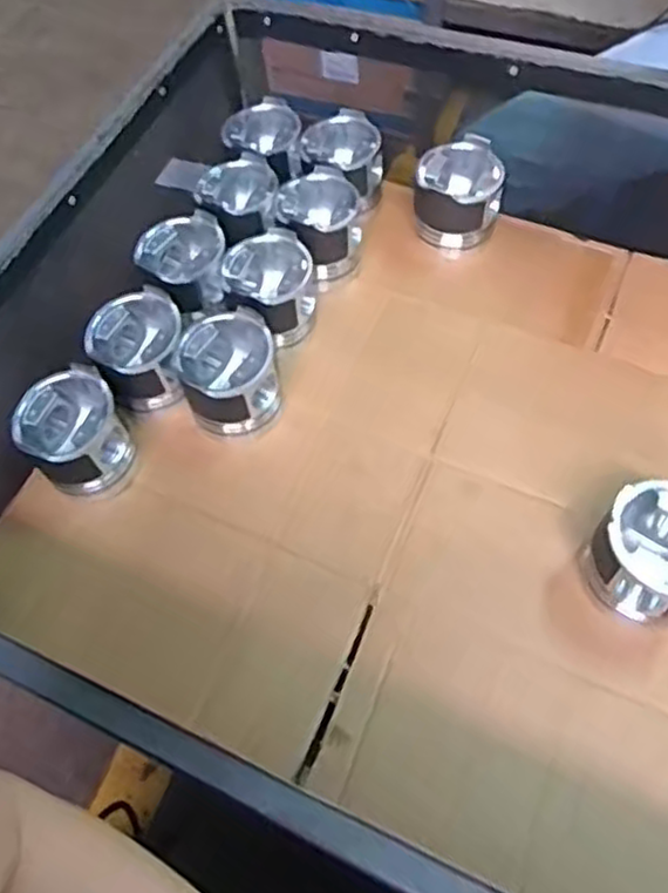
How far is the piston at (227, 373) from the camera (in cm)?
81.6
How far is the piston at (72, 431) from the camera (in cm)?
79.7
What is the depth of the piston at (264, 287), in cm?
87.7
